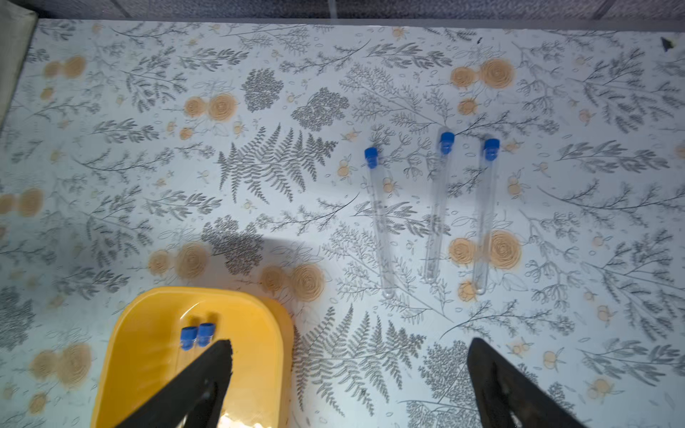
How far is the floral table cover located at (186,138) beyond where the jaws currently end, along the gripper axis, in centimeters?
27
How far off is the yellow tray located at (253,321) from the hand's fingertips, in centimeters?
21
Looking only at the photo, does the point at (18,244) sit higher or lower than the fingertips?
higher
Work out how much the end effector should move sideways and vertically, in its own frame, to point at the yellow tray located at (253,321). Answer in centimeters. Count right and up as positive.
[-10, -13]
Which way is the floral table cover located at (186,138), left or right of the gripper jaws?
left
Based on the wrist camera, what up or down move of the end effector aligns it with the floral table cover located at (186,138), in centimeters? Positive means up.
3
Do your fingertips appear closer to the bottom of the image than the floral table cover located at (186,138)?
yes
